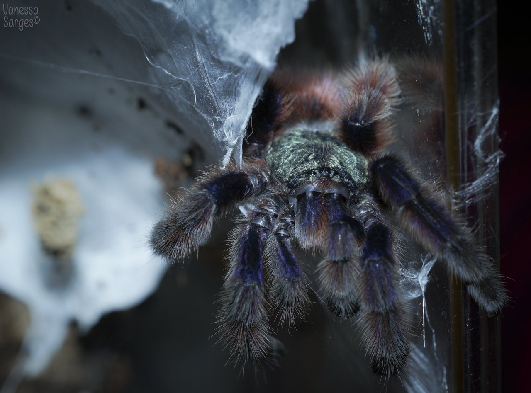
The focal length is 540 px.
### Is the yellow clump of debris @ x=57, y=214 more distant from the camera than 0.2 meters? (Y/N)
N

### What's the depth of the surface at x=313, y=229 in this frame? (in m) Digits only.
0.073

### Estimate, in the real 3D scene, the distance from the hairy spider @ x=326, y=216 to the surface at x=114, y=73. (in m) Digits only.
0.047

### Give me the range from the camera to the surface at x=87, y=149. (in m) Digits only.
0.112

